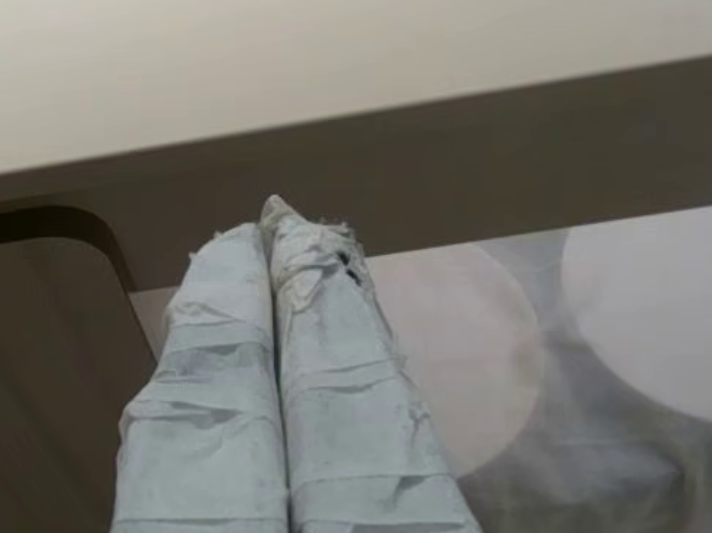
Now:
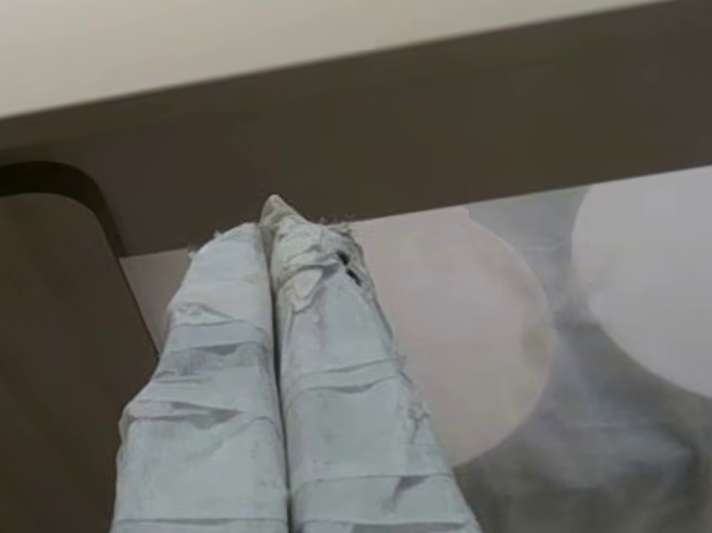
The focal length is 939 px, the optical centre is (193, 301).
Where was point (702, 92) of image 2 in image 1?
[678, 145]
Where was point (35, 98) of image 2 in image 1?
[50, 152]
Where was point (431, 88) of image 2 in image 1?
[422, 143]
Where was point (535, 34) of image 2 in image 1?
[520, 96]
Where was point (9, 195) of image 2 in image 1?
[23, 239]
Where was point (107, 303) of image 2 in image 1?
[114, 337]
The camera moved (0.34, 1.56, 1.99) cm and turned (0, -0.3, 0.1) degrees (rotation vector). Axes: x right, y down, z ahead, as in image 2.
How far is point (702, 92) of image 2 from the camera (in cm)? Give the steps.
Same point in image 1: (678, 145)
Lens distortion: small
Without the rotation = (678, 145) rotated by (0, 0.3, -0.1) degrees = (684, 144)
Disparity in y = 144 - 92 = 52 px
Pixels from centre = 144 - 301 = -157 px
Depth = (focal length * move down - pixels from centre * move ahead) / disparity = (939 * 1.56 - (-157) * 1.99) / 52 = (1464.84 - (-312.43)) / 52 = 1777.27 / 52 = 34.2 cm
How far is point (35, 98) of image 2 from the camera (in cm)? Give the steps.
Same point in image 1: (50, 152)
Lens distortion: small
Without the rotation = (50, 152) rotated by (0, 0.3, -0.1) degrees = (55, 152)
Disparity in y = 152 - 98 = 54 px
Pixels from centre = 152 - 301 = -149 px
Depth = (focal length * move down - pixels from centre * move ahead) / disparity = (939 * 1.56 - (-149) * 1.99) / 54 = (1464.84 - (-296.51)) / 54 = 1761.35 / 54 = 32.6 cm
